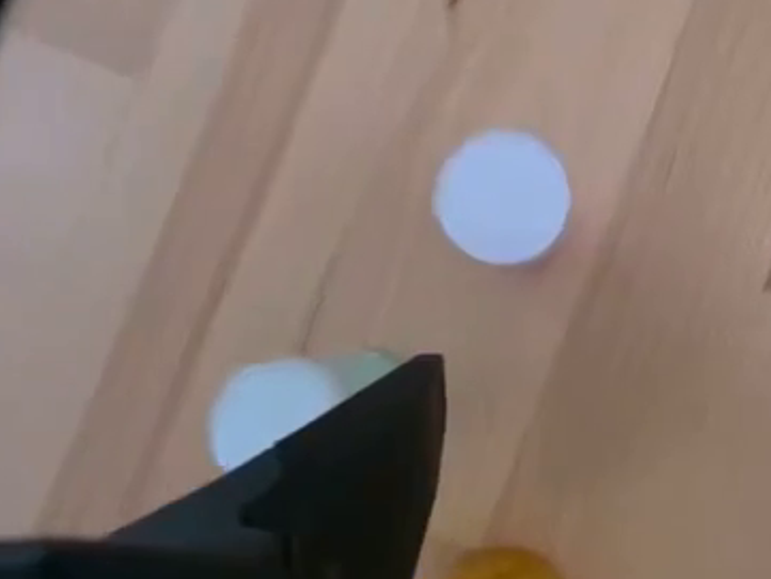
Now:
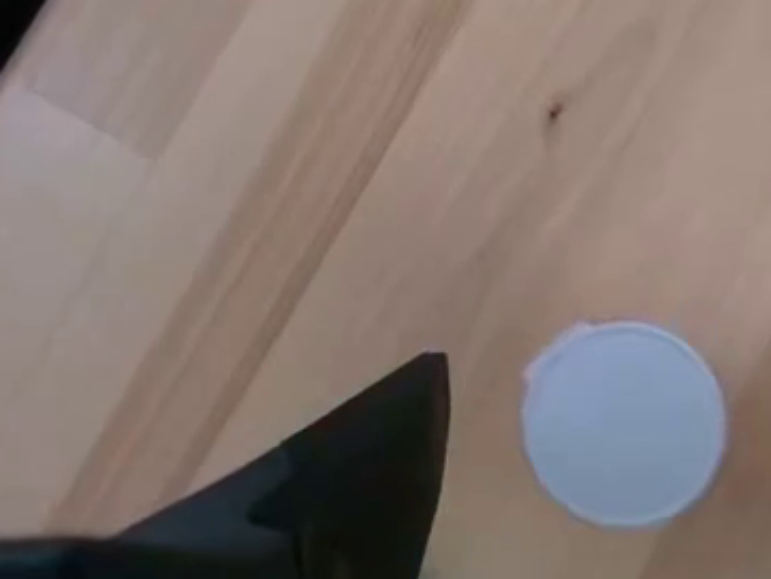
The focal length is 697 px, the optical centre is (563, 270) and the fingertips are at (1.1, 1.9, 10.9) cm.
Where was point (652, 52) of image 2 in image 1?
out of view
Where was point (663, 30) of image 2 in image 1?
out of view
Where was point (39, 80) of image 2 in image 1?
[33, 17]
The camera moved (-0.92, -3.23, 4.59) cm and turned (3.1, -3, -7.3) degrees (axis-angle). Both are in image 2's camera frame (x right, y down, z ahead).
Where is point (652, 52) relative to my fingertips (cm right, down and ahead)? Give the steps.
Same point in image 1: out of view, so can't triangulate
Depth ≈ 15.1 cm
Right of the camera = (x - centre x) * depth / focal length = (652 - 563) * 15.1 / 697 = 1.9 cm
Down from the camera = (y - centre y) * depth / focal length = (52 - 270) * 15.1 / 697 = -4.7 cm
Offset = (right, down, depth) - fingertips = (1.9, -4.7, 15.1) - (1.1, 1.9, 10.9) = (0.8, -6.6, 4.2) cm
Would the fingertips close on that exact spot? no
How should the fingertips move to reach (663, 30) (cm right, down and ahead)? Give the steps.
Same point in image 1: out of view, so can't triangulate
Depth ≈ 15.2 cm
Right of the camera = (x - centre x) * depth / focal length = (663 - 563) * 15.2 / 697 = 2.2 cm
Down from the camera = (y - centre y) * depth / focal length = (30 - 270) * 15.2 / 697 = -5.2 cm
Offset = (right, down, depth) - fingertips = (2.2, -5.2, 15.2) - (1.1, 1.9, 10.9) = (1.1, -7.1, 4.3) cm
Would the fingertips close on that exact spot? no
